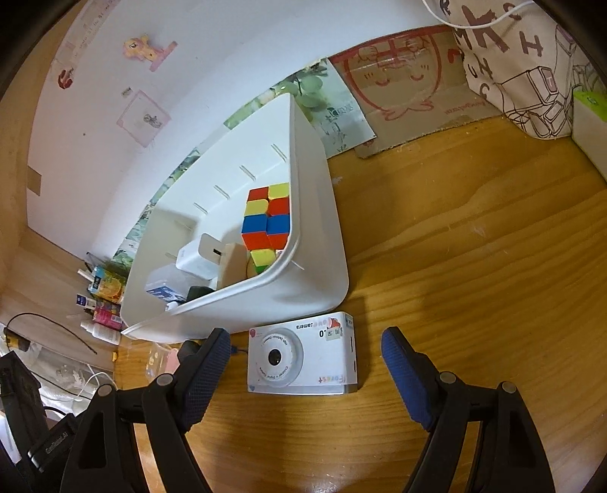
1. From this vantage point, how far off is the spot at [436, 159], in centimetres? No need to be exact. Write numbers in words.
eighteen centimetres
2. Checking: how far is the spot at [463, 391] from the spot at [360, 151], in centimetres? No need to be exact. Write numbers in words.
twenty-five centimetres
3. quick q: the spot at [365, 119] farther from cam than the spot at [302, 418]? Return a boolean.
true
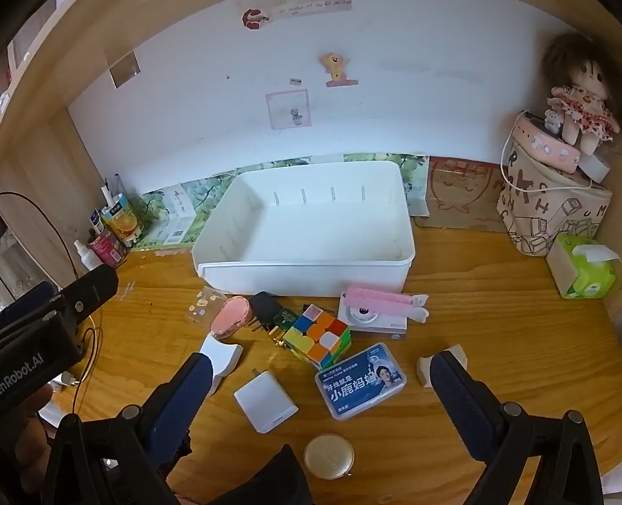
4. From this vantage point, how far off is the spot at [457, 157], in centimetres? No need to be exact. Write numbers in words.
forty-one centimetres
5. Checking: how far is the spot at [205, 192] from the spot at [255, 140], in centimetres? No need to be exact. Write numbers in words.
nineteen centimetres
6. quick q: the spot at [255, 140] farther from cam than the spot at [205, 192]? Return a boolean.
false
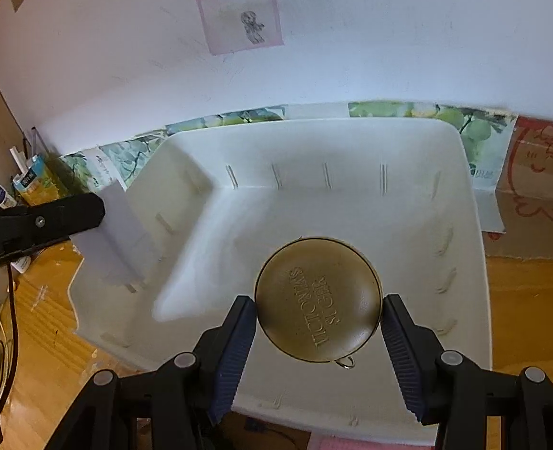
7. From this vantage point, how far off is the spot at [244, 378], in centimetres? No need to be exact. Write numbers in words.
twenty-two centimetres
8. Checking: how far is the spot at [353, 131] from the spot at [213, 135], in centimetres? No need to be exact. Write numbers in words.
fifteen centimetres
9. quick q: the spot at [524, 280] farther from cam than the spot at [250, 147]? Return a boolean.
false
